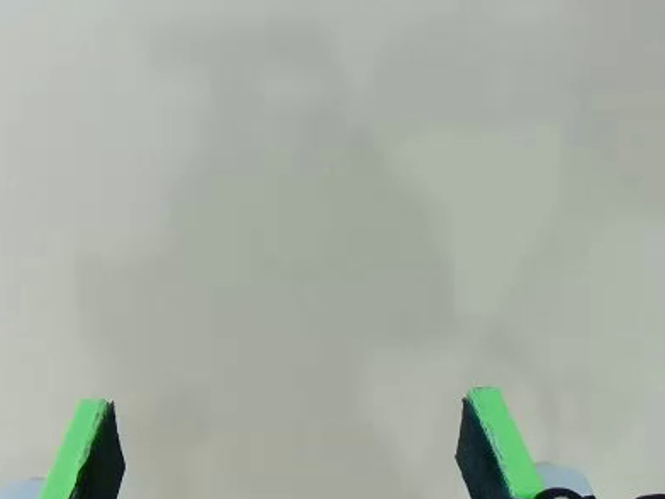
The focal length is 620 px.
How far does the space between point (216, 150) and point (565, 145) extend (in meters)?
0.154

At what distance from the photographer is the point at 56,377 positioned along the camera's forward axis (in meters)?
0.255

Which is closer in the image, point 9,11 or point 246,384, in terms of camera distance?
point 246,384

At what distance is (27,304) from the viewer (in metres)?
0.259

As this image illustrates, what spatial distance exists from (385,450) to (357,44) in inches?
6.92

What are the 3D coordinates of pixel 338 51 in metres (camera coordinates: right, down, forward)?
(0.003, -0.088, 0.265)

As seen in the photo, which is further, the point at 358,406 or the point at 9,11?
the point at 9,11

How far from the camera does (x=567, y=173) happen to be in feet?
0.838

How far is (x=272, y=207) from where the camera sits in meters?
0.259

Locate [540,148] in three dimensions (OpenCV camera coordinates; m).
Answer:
(0.091, -0.044, 0.257)

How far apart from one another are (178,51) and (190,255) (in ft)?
0.312

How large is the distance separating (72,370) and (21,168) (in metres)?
0.099

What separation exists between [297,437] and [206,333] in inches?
2.29

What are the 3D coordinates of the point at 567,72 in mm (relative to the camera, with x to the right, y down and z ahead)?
(108, -80, 260)

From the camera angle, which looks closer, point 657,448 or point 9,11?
point 657,448

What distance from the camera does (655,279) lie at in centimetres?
24.9

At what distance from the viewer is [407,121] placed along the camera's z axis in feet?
0.854

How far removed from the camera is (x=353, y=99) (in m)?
0.262

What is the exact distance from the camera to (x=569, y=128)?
25.7 cm

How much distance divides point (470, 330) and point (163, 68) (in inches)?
7.05

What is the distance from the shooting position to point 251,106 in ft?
0.866
